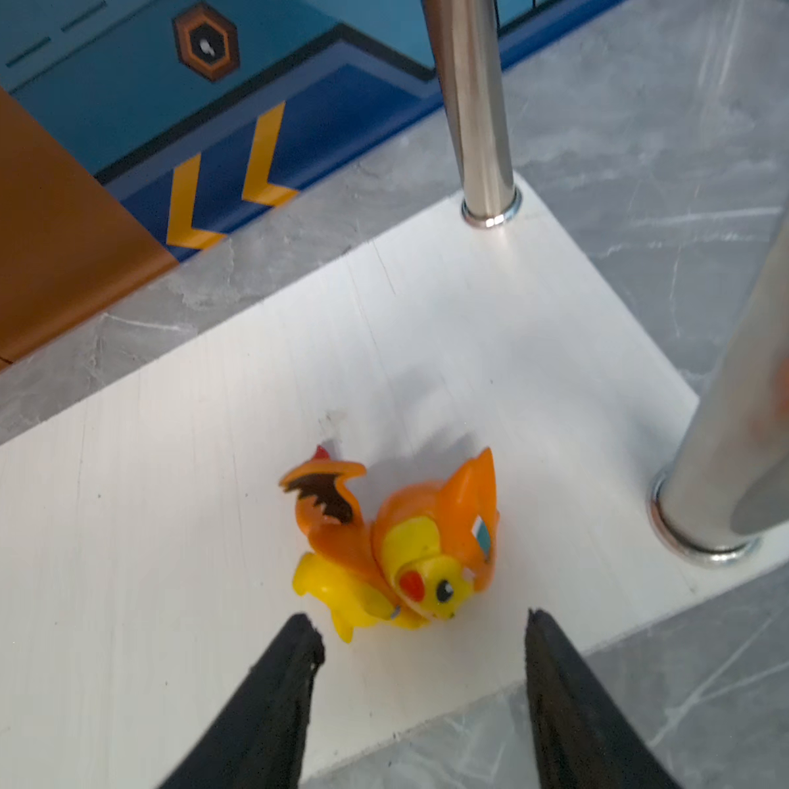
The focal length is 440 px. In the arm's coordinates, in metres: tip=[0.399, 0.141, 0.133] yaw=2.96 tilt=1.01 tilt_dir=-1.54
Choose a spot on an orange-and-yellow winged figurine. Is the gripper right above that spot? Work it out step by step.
Orange-and-yellow winged figurine: pixel (402, 546)
Where the gripper would land: (472, 637)
Gap right in the image ≈ -0.010 m
Gap up in the image ≈ 0.021 m
Image right, in the arm's axes = (cos(yaw), sin(yaw)) = (cos(2.96), sin(2.96)) = (-0.984, 0.181)
Image up, in the arm's axes = (-sin(yaw), cos(yaw)) = (-0.181, -0.984)
Move = gap right × image right + gap up × image up = -0.010 × (-0.984, 0.181) + 0.021 × (-0.181, -0.984) = (0.006, -0.022) m
New position = tip + move = (0.399, 0.141) + (0.006, -0.022) = (0.405, 0.119) m
Distance to move = √(0.006² + (-0.022)²) = 0.023 m
Lined up (within 0.02 m)? 0.023 ≥ 0.02, so no
